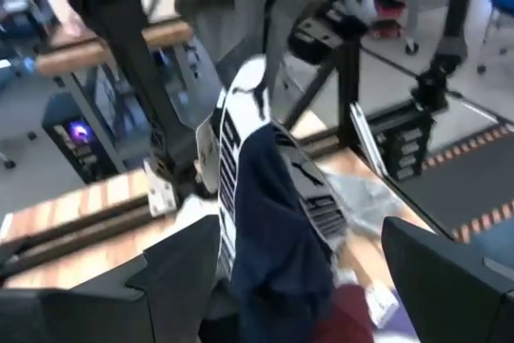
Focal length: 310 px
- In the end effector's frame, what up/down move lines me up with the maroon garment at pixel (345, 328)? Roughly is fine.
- down: 0.20 m
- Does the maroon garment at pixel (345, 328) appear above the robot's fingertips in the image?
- no
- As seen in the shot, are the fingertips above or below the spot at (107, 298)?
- above
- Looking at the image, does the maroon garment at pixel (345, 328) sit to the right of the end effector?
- yes
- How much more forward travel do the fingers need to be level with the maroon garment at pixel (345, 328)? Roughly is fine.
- 0.15 m
